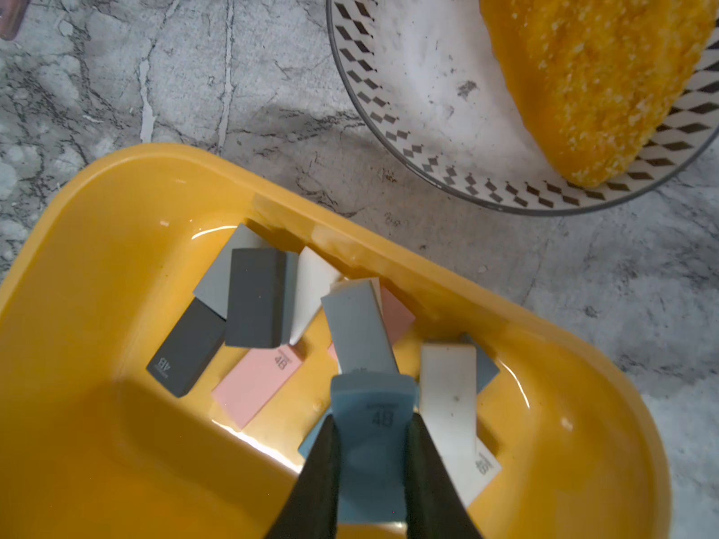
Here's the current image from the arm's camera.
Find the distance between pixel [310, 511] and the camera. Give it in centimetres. The depth is 6.2 centimetres.
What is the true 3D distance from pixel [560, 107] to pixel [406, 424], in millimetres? Roughly 129 millimetres.
